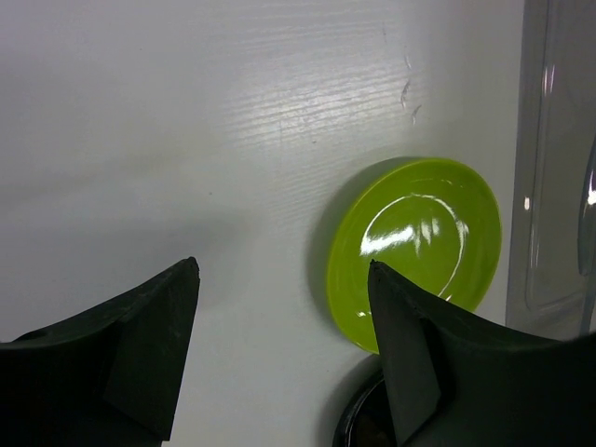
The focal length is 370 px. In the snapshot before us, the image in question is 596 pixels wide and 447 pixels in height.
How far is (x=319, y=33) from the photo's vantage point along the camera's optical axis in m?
0.212

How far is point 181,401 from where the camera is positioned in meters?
0.245

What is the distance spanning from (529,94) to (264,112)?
0.684 ft

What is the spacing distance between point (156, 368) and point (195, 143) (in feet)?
0.444

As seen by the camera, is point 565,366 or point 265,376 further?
point 265,376

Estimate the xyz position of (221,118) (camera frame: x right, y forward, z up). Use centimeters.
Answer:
(-4.6, 20.6, 6.0)

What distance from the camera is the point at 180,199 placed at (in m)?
0.211

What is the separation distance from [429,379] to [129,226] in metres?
0.180

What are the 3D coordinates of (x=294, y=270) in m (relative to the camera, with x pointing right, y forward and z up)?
(-0.005, 0.248, -0.032)

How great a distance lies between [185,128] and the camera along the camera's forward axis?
7.94 inches

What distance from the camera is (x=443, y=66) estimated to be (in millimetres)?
246

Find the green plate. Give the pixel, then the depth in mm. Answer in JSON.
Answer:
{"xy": [414, 248], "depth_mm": 277}

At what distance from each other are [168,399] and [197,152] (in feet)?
0.444

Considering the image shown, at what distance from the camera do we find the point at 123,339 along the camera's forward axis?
8.3 centimetres

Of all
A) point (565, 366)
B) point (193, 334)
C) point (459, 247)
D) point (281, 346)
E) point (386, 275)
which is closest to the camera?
point (565, 366)

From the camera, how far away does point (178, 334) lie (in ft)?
0.400

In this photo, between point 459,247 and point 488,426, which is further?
point 459,247

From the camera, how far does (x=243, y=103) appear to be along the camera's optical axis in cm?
20.9
